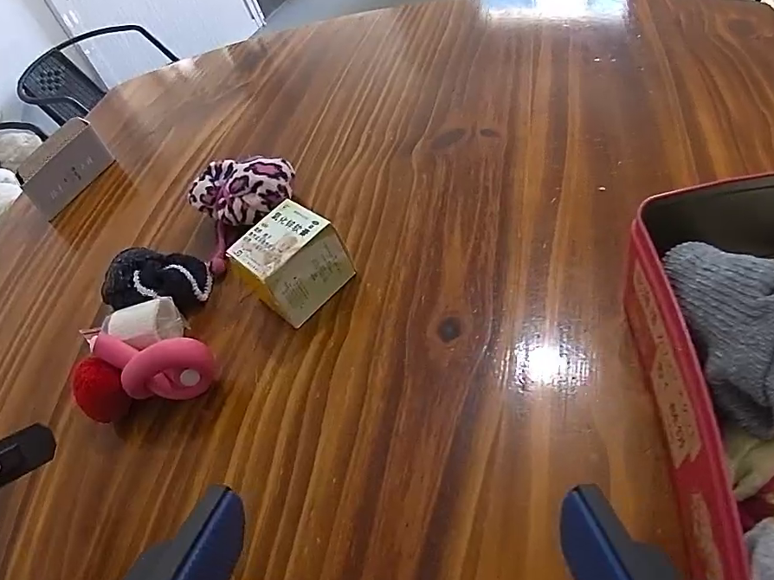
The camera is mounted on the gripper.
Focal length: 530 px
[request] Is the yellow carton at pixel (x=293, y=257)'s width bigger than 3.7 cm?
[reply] yes
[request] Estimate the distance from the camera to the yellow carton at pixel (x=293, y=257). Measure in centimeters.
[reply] 27.5
